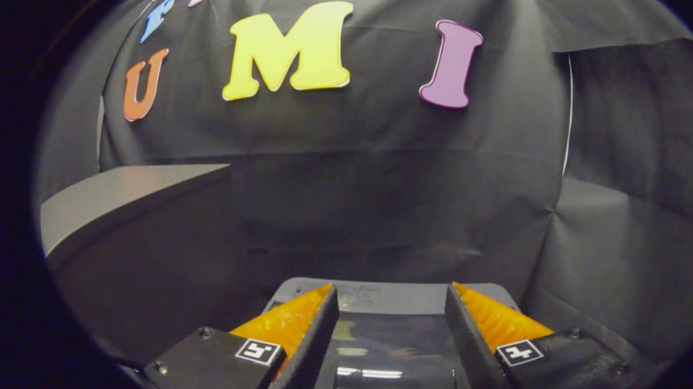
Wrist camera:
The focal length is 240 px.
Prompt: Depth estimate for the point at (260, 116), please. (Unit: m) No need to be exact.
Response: 0.60 m

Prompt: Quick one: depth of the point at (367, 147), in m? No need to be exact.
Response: 0.62 m

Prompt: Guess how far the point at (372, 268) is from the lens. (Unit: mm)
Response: 779 mm

